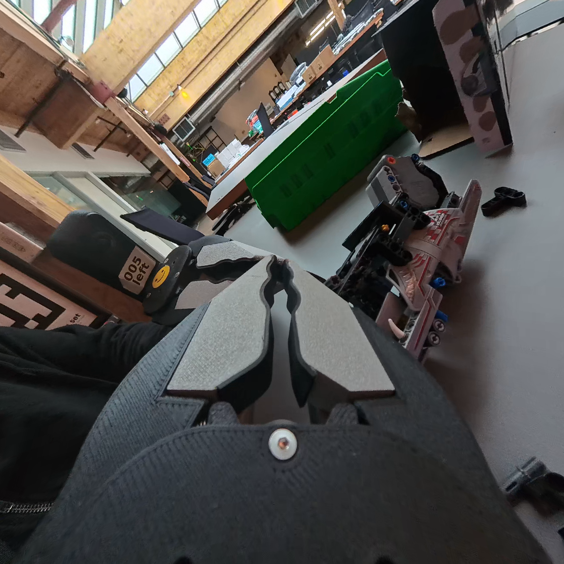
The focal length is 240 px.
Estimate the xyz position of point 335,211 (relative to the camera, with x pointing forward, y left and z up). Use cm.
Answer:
(37.3, -8.4, 11.1)

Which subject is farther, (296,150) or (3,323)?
(3,323)

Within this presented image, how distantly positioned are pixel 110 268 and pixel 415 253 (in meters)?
0.23

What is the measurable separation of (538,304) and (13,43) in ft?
17.50

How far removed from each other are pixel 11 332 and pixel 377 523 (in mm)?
458

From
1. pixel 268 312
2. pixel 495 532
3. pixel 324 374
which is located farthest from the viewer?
pixel 268 312

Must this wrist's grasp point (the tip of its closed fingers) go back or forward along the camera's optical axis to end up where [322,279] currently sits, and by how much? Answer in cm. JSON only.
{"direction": "forward", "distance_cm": 9.8}

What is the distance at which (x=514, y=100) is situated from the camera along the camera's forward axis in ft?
0.88

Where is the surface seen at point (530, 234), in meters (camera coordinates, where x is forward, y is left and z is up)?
(0.160, -0.168, 0.032)

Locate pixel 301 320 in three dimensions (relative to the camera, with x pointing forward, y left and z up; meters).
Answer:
(0.088, -0.007, -0.014)

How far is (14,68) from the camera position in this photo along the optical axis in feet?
10.26

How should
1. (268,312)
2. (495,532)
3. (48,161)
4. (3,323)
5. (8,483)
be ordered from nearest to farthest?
(495,532)
(268,312)
(8,483)
(3,323)
(48,161)

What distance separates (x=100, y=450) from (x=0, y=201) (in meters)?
1.04

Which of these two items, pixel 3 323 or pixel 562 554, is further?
pixel 3 323

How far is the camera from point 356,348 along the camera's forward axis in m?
0.08

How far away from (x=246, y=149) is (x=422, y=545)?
3859mm

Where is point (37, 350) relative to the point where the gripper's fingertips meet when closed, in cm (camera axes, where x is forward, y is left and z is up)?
(15.7, 32.0, -10.3)

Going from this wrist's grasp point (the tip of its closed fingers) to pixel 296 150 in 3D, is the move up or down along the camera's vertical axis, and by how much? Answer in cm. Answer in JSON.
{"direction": "up", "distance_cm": 18.9}

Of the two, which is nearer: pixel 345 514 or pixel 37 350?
pixel 345 514

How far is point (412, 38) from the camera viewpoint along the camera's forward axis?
25.1 centimetres

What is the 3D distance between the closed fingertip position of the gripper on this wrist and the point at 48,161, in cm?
526.3

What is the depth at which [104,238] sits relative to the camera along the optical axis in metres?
0.20

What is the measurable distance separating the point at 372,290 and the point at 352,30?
3977 mm

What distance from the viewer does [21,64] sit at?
124.37 inches

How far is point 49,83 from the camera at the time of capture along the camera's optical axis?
366.6cm

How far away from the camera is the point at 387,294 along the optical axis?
0.12 metres

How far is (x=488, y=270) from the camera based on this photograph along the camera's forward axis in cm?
16.2
